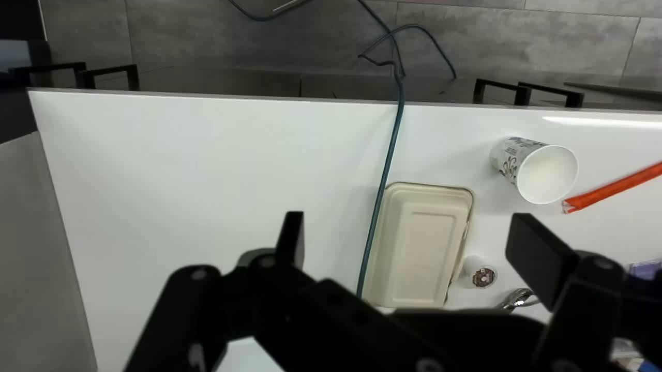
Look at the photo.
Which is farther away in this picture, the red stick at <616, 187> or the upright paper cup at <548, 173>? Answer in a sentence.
Of the red stick at <616, 187> and the upright paper cup at <548, 173>, the one with the larger depth is the red stick.
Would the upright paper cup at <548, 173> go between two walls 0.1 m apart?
yes
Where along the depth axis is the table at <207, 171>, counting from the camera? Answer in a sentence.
The scene depth at the table at <207, 171> is 0.60 m.
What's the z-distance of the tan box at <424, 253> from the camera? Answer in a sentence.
By my estimate, the tan box at <424, 253> is 0.59 m from the camera.
